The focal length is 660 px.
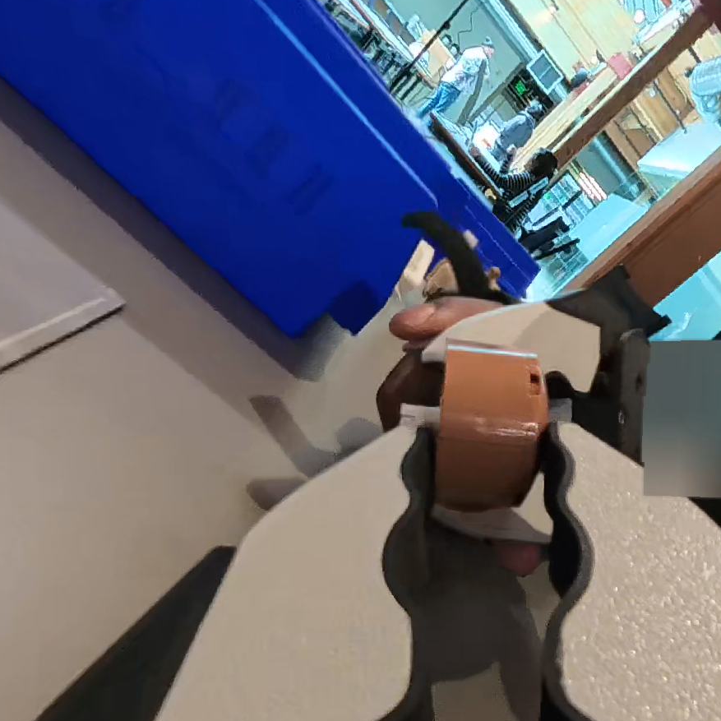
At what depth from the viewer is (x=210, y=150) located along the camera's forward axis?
32.6 cm

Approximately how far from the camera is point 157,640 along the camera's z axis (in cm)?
7.9

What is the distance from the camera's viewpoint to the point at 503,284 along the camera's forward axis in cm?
99.4

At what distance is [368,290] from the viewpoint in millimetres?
332

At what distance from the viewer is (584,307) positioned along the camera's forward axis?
0.790ft

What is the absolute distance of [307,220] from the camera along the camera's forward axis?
12.88 inches

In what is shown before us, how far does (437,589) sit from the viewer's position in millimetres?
277
